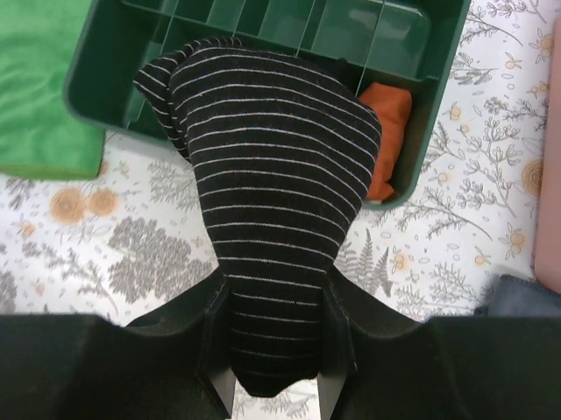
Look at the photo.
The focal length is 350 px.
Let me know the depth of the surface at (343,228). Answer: Estimated at 11.0 cm.
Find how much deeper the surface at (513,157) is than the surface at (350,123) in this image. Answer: Roughly 22.8 cm farther from the camera.
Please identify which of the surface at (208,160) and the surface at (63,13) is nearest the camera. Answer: The closer one is the surface at (208,160).
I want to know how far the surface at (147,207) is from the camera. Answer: That's 36.7 cm.
